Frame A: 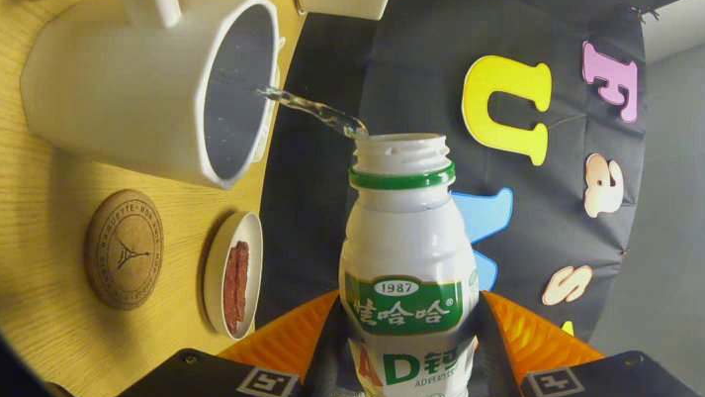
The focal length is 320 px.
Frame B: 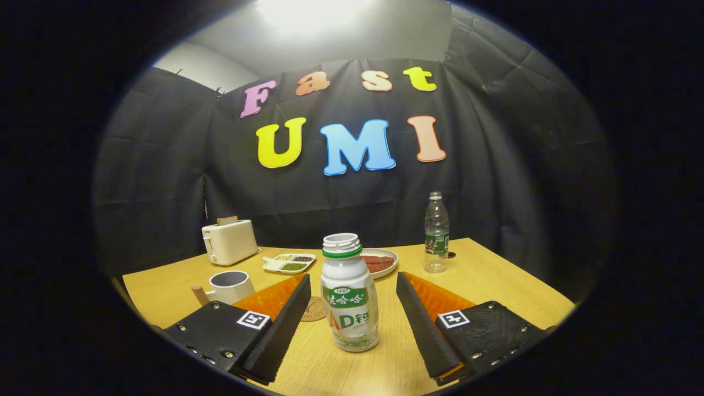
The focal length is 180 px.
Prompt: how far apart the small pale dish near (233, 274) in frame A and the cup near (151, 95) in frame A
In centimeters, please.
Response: 34.3 cm

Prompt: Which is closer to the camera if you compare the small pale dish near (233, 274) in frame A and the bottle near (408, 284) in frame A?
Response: The bottle

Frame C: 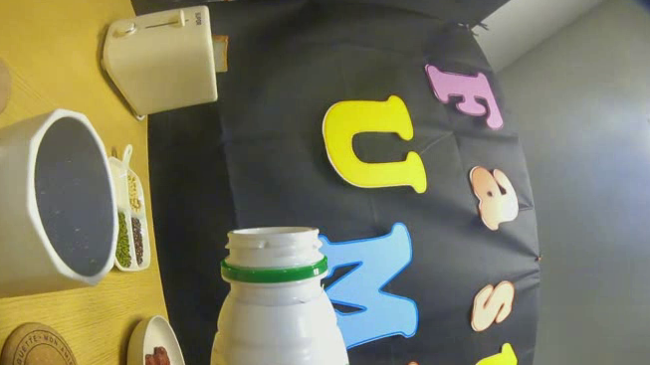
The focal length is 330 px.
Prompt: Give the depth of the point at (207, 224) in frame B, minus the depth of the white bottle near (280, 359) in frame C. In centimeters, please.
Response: 92.2 cm

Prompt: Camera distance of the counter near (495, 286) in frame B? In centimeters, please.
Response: 25.4 cm

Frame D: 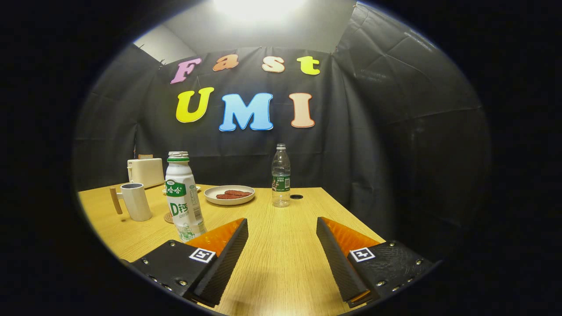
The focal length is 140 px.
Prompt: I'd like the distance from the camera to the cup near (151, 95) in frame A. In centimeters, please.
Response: 7.1 cm

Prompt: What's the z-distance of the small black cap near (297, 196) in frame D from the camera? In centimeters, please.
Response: 54.9 cm

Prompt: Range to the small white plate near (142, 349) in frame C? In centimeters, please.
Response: 25.0 cm

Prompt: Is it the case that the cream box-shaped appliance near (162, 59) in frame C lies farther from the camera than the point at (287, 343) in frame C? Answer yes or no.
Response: Yes

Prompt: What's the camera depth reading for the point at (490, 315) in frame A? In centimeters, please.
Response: 11.5 cm

